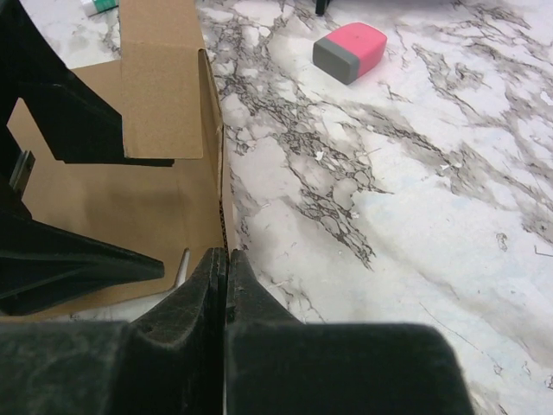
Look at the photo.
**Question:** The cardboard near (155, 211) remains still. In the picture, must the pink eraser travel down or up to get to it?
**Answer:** Down.

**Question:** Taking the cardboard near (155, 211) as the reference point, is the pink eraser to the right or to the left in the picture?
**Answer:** Right.

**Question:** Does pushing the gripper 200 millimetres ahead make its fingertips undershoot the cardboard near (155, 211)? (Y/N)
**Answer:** N.

